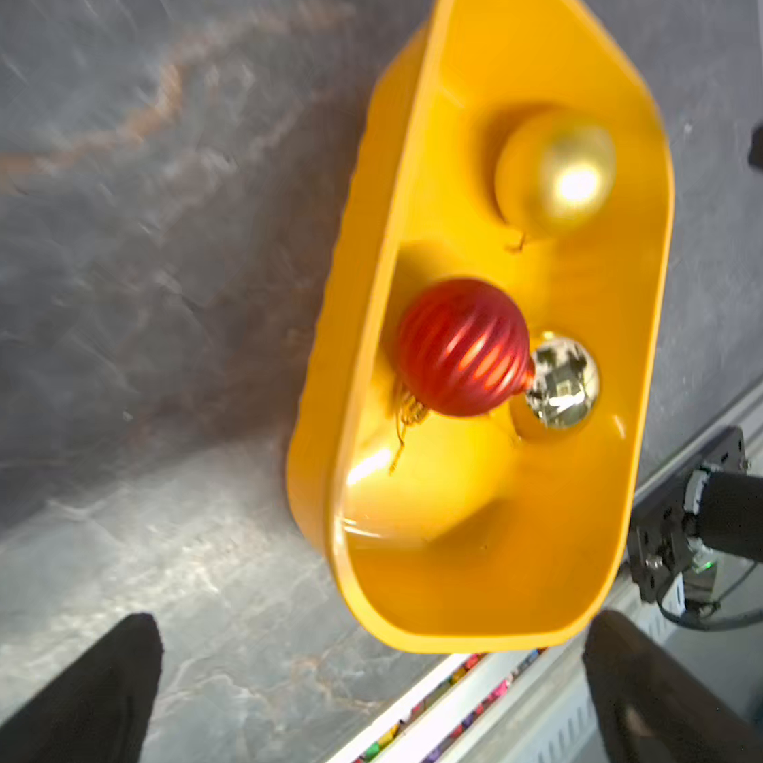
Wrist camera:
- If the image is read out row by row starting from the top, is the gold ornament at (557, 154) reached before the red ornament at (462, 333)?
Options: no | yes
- yes
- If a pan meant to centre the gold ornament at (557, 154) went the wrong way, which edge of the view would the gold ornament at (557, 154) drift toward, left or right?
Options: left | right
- right
